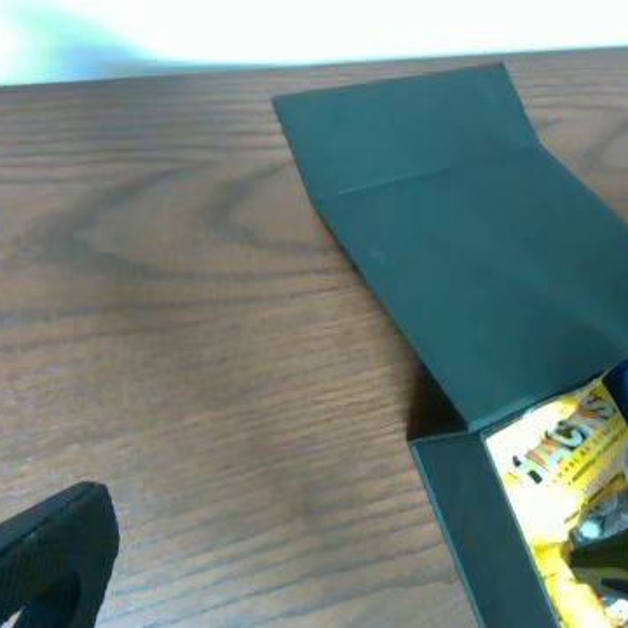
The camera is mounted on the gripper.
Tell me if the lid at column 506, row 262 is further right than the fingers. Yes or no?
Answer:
Yes.
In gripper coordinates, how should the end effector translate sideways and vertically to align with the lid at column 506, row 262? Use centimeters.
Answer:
Right by 8.5 centimeters, down by 5.4 centimeters.
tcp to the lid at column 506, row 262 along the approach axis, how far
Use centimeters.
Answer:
26.2 centimeters.
